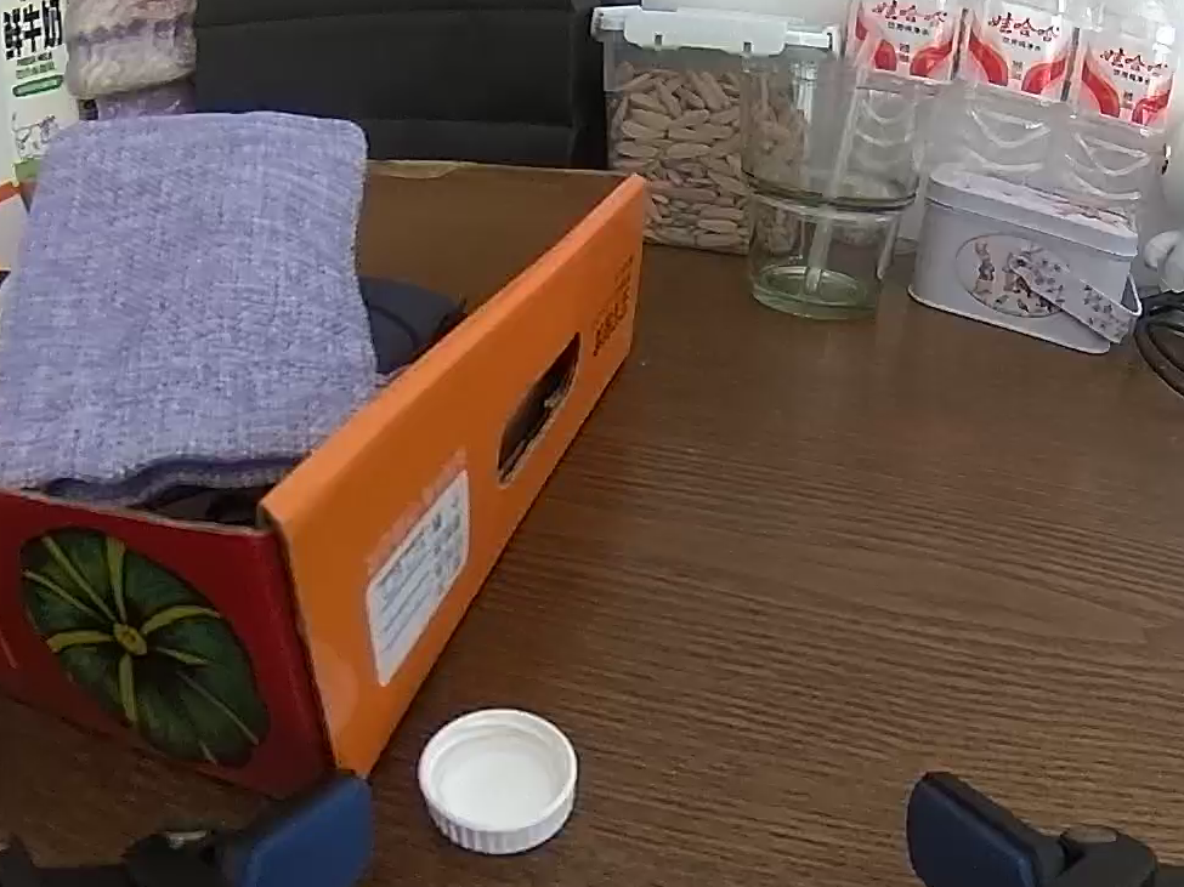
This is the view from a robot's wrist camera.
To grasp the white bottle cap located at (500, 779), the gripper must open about 3.1 centimetres.
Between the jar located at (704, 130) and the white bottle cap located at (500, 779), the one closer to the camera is the white bottle cap.
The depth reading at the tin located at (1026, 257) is 37.9 centimetres.
